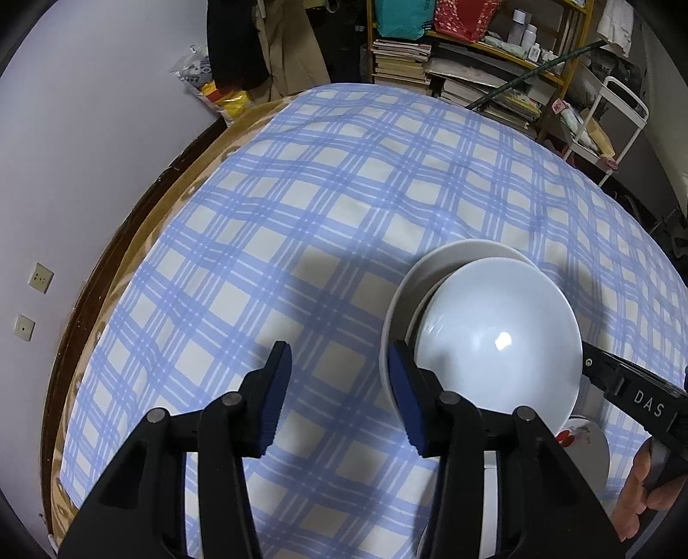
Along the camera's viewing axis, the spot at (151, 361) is 0.19 meters out.
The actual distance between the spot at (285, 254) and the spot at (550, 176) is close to 0.33 meters.
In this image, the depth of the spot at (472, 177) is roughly 0.24 meters.
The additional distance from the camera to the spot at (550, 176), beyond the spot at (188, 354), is 0.05 meters.
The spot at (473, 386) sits 0.14 meters from the camera.
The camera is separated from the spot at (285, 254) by 0.21 meters.
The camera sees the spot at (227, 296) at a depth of 0.20 meters.
